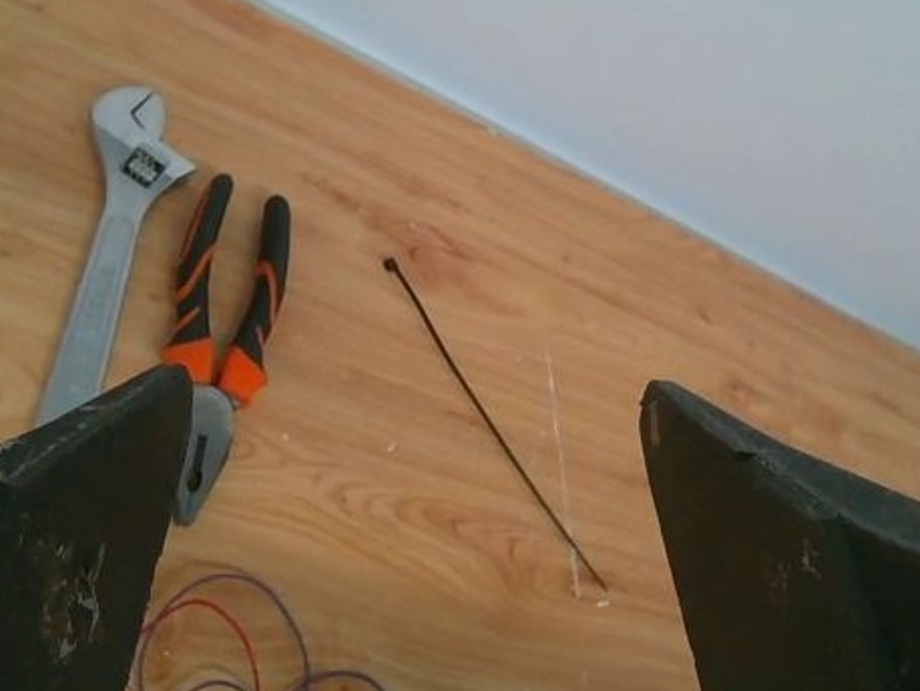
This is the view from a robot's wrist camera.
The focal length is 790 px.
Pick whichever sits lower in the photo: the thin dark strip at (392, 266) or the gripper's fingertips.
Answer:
The gripper's fingertips.
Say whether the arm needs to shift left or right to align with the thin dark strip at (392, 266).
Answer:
Left.
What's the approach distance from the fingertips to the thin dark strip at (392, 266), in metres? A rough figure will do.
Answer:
Approx. 0.26 m.
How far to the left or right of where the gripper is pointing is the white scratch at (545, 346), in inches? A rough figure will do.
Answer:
Right 3 in.
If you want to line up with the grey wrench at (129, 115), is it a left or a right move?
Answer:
Left.
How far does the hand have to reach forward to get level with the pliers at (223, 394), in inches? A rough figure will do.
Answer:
Approx. 5 in.
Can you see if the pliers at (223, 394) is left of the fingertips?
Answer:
Yes.
